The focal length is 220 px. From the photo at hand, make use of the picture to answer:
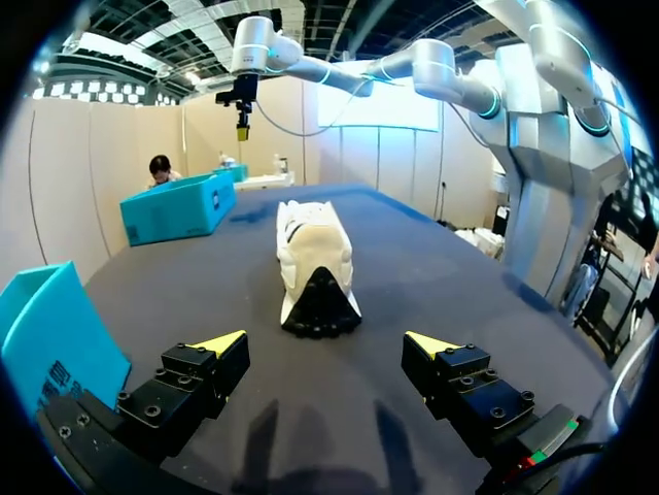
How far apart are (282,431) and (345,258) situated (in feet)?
0.551

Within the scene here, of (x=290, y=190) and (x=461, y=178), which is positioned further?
(x=461, y=178)

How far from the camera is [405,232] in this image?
1.677ft

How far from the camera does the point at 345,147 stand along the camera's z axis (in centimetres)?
214.5

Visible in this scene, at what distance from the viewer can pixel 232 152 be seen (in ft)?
7.407

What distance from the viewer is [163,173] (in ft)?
4.373

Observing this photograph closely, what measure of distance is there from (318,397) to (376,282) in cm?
20.1

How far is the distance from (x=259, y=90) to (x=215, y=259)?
2446 millimetres

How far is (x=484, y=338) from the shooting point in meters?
0.201

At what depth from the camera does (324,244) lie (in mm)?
197

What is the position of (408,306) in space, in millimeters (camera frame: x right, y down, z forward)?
(108, 72, 271)

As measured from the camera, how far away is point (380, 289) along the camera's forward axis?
30.9 cm

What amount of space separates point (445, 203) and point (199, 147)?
3.201 m

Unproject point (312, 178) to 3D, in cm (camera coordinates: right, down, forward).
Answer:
(-16.6, -82.1, 233.0)

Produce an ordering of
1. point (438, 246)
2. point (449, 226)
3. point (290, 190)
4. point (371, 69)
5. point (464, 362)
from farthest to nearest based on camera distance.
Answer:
point (449, 226) → point (290, 190) → point (371, 69) → point (438, 246) → point (464, 362)

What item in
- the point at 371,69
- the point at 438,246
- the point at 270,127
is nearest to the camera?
the point at 438,246

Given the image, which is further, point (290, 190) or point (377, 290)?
point (290, 190)

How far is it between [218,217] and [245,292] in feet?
1.300

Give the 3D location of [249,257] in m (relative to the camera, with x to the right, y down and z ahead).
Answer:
(-0.149, 0.009, 0.401)

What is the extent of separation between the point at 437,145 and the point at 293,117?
1646 millimetres

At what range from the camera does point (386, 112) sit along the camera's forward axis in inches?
58.47

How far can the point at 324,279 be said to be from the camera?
7.79 inches
